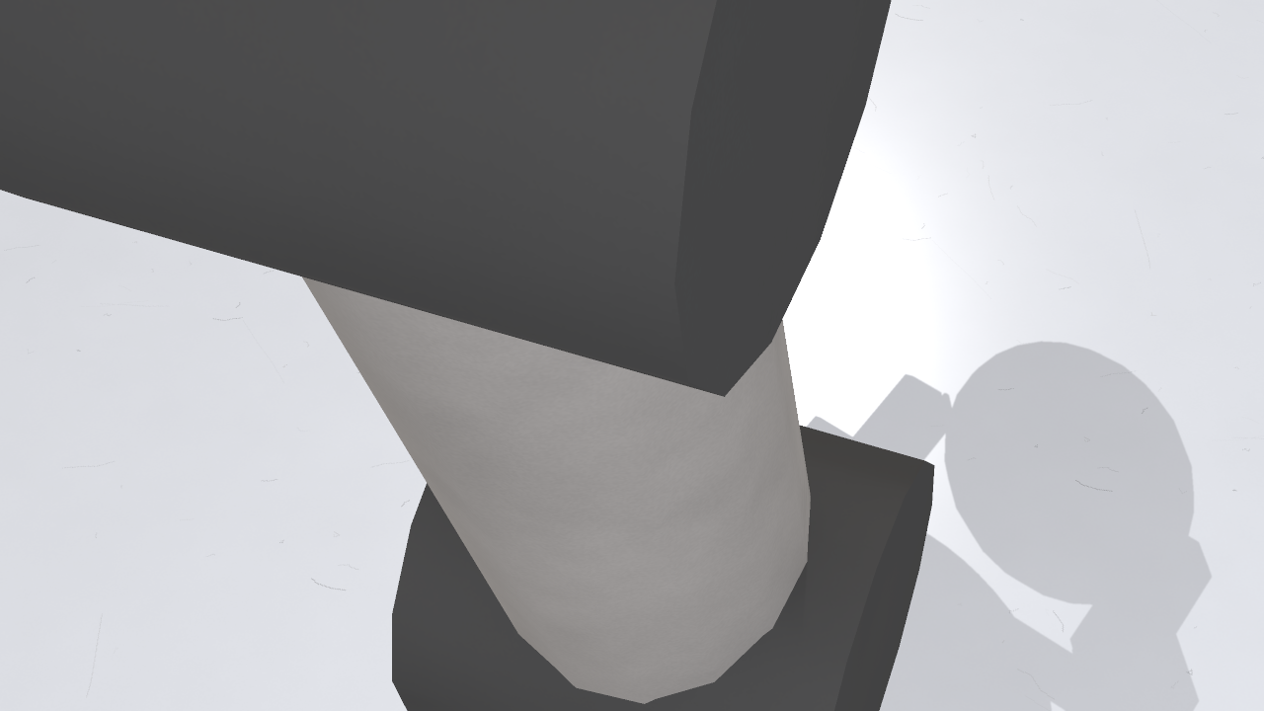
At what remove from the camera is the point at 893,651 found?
0.515m

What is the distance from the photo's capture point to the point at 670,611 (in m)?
0.401

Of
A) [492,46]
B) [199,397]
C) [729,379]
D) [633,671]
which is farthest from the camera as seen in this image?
[199,397]

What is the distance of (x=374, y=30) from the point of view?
0.714 ft

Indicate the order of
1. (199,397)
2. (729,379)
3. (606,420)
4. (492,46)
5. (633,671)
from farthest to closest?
(199,397) → (633,671) → (606,420) → (729,379) → (492,46)

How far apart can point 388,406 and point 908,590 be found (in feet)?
0.686

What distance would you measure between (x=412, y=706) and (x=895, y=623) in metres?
0.115

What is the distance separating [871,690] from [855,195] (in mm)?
355

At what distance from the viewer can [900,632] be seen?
519mm

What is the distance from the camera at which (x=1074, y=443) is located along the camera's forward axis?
0.731 meters

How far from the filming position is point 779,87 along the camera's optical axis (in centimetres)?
24.2

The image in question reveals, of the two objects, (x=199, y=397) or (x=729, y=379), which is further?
(x=199, y=397)

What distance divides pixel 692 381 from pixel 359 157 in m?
0.045

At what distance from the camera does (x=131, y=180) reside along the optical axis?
24.6 cm

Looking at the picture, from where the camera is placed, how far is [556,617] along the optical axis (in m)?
0.408

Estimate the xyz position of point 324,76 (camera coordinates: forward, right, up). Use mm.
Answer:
(223, -32, 29)

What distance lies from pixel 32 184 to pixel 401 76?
62 mm

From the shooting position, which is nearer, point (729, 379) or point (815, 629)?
point (729, 379)

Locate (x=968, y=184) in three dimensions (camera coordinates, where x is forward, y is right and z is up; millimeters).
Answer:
(822, 130, 66)

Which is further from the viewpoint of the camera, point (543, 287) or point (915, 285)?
point (915, 285)

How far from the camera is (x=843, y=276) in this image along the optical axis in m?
0.788

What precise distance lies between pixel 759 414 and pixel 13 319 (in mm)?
485

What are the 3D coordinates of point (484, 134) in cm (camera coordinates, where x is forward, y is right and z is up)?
(21.9, -1.5, 2.3)
